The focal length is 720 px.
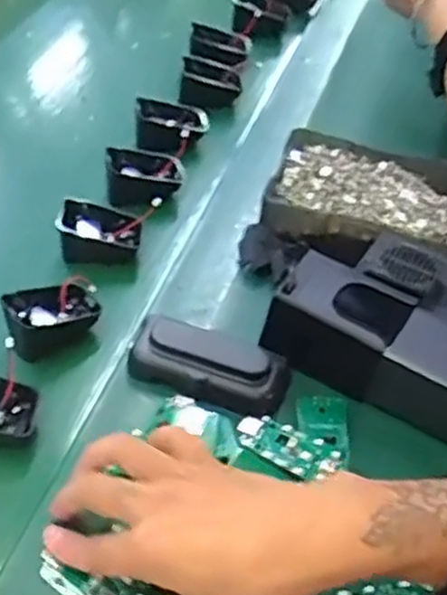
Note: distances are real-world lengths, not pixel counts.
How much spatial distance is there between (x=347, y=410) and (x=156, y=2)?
1150 millimetres

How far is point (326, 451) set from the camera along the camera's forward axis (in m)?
0.463

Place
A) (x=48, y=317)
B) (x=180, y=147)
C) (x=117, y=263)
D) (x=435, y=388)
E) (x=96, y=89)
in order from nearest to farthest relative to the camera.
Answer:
(x=435, y=388), (x=48, y=317), (x=117, y=263), (x=180, y=147), (x=96, y=89)

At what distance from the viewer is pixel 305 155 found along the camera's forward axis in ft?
2.174

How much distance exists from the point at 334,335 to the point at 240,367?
64 millimetres

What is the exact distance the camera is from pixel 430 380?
470 millimetres

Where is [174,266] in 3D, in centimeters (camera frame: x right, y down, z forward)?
(-4.1, -2.4, 60.1)

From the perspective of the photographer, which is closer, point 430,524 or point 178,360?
point 430,524

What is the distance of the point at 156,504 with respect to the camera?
34.9 centimetres

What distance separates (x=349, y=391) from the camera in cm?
50.8

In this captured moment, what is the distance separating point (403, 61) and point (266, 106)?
5.53 inches

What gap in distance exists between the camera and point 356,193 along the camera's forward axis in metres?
0.640

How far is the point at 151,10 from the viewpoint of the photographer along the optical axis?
145.4cm

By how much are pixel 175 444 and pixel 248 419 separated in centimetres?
9.7

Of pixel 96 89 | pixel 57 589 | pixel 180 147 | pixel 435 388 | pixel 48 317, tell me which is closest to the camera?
pixel 57 589

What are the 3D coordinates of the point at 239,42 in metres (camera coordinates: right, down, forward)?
(0.014, -0.281, 0.862)

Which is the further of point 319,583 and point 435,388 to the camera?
point 435,388

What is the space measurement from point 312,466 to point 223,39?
21.78 inches

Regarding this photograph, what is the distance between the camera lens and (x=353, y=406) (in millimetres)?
500

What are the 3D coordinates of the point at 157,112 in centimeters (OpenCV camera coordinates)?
(-6.5, -17.6, 72.3)

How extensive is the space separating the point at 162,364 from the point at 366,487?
0.180 metres

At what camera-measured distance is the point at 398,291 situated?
0.510 metres
